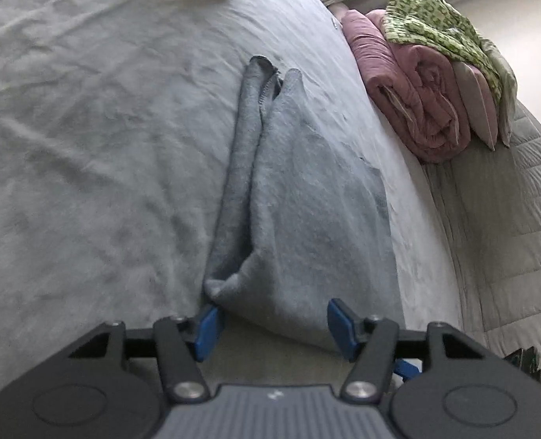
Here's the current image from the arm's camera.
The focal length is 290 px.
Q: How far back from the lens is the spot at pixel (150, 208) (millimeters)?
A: It's roughly 144 mm from the lens.
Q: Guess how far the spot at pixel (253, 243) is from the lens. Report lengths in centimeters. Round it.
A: Roughly 17 cm from the viewpoint.
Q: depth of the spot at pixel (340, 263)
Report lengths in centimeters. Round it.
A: It's 24 cm away.
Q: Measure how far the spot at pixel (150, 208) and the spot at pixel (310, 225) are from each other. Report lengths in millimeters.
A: Estimated: 124 mm.
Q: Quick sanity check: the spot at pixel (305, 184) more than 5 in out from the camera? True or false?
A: true
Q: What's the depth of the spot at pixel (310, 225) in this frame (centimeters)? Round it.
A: Roughly 22 cm from the viewpoint.
